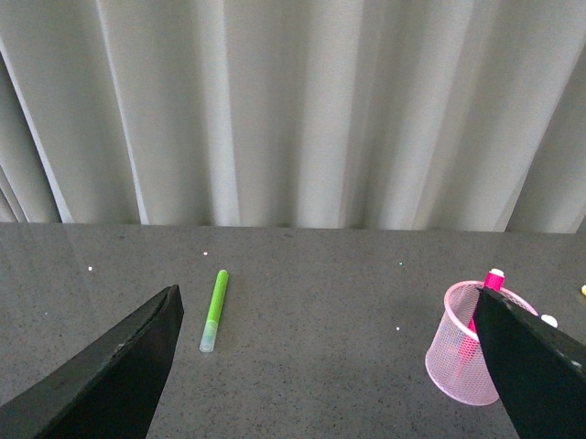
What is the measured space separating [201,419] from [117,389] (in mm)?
327

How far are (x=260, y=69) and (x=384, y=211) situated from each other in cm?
32.3

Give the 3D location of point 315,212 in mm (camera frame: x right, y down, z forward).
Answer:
(41, -21, 642)

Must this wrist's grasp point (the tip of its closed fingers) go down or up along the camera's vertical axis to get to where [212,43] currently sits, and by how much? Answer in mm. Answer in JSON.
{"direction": "up", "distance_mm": 264}

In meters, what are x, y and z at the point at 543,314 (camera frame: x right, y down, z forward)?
(0.346, 0.123, 0.498)

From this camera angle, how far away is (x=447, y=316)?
0.356 meters

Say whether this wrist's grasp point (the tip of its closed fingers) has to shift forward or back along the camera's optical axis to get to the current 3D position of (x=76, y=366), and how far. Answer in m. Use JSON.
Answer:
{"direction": "back", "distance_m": 0.034}

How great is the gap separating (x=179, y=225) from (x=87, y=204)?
0.515 ft

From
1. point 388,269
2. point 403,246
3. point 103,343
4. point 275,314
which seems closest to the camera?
point 103,343

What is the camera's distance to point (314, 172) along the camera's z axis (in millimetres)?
600

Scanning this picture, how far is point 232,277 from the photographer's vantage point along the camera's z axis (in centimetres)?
53.1

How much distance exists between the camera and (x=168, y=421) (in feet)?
1.142

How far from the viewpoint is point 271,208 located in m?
0.643

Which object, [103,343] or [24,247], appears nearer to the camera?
[103,343]

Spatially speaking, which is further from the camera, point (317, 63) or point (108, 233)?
point (108, 233)

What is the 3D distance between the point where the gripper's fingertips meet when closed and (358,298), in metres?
0.419

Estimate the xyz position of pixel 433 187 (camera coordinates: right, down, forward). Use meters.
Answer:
(0.241, -0.064, 0.622)

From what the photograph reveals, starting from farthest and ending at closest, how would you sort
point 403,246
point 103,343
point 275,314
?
point 403,246 > point 275,314 > point 103,343

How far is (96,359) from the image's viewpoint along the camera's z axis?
6.9cm

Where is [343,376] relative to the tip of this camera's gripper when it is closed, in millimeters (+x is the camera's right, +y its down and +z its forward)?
(48, 145, 298)

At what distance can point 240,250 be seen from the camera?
59.2 centimetres

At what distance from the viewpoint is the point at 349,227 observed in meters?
0.673

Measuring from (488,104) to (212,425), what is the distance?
581 mm

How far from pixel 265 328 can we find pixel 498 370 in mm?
383

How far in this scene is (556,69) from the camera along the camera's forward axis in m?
0.515

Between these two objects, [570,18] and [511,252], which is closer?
[570,18]

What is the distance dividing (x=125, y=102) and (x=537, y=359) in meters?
0.561
